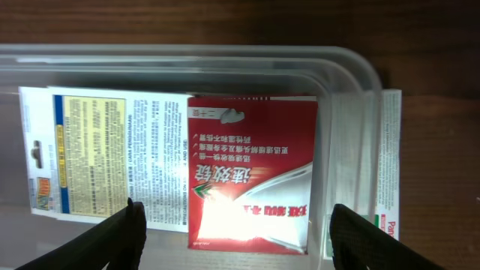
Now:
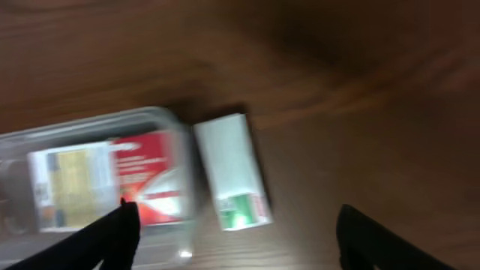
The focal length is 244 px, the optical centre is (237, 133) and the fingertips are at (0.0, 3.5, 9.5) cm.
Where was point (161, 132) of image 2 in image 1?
[313, 100]
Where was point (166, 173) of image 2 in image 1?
[286, 174]
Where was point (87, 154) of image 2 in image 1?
[127, 109]
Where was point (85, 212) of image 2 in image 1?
[113, 199]
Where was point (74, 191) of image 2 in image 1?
[97, 164]
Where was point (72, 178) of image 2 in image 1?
[97, 144]
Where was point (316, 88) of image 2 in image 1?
out of view
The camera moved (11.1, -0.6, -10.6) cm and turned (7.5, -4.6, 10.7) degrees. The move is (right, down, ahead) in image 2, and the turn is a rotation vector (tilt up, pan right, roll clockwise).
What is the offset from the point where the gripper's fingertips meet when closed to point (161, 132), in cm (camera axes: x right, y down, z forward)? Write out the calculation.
Same point in image 1: (313, 100)
Lens distortion: small
Without the rotation = (313, 100) rotated by (-7.5, 4.6, -10.7) degrees = (329, 116)
Shift in x = 329 − 161 = 168 px
Pixels from centre = 329 − 237 = 92 px
Depth = (focal length × move right − pixels from centre × move ahead) / shift = (244 × 11.1 − 92 × (-10.6)) / 168 = (2708.4 − (-975.2)) / 168 = 3683.6 / 168 = 21.9 cm
Right of the camera = (x − centre x) × depth / focal length = (161 − 237) × 21.9 / 244 = -6.8 cm
Down from the camera = (y − centre y) × depth / focal length = (132 − 133) × 21.9 / 244 = -0.1 cm
From the fingertips = (right, down, depth) − fingertips = (-6.8, -0.1, 21.9) − (0.0, 3.5, 9.5) = (-6.8, -3.6, 12.4) cm
Between the fingers? no
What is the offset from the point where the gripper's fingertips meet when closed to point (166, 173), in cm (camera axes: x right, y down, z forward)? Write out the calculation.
Same point in image 1: (286, 174)
Lens distortion: small
Without the rotation = (286, 174) rotated by (-7.5, 4.6, -10.7) degrees = (319, 196)
Shift in x = 319 − 166 = 153 px
Pixels from centre = 319 − 237 = 82 px
Depth = (focal length × move right − pixels from centre × move ahead) / shift = (244 × 11.1 − 82 × (-10.6)) / 153 = (2708.4 − (-869.2)) / 153 = 3577.6 / 153 = 23.4 cm
Right of the camera = (x − centre x) × depth / focal length = (166 − 237) × 23.4 / 244 = -6.8 cm
Down from the camera = (y − centre y) × depth / focal length = (173 − 133) × 23.4 / 244 = 3.8 cm
From the fingertips = (right, down, depth) − fingertips = (-6.8, 3.8, 23.4) − (0.0, 3.5, 9.5) = (-6.8, 0.3, 13.9) cm
Between the fingers? no
